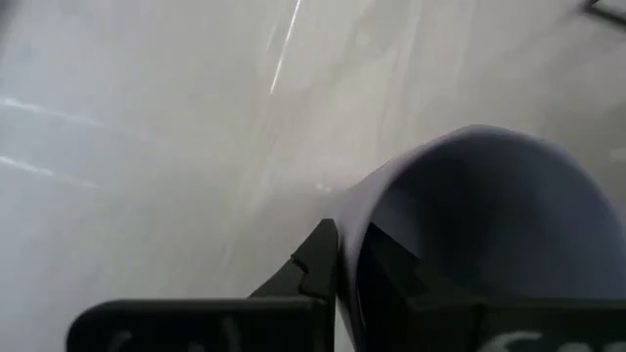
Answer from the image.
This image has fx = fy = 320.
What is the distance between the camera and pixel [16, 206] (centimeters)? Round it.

22

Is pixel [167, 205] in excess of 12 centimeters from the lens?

yes

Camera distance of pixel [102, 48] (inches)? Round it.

10

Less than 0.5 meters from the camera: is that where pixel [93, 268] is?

yes

